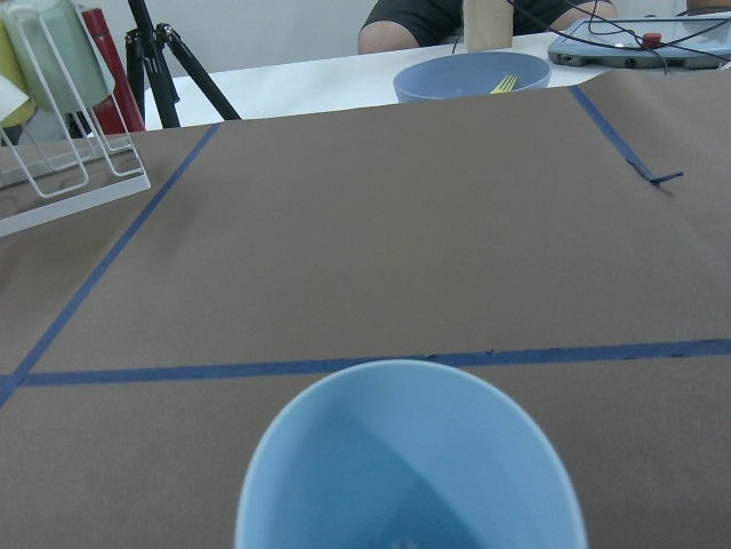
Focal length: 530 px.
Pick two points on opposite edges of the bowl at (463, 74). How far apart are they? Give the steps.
Actual size ≈ 19.7 cm
Edges: (393, 82), (549, 66)
Size in the image = √((549 − 393)² + (82 − 66)²) = 157 px
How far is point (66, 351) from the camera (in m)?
0.319
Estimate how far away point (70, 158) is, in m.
0.564
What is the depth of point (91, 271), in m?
0.390
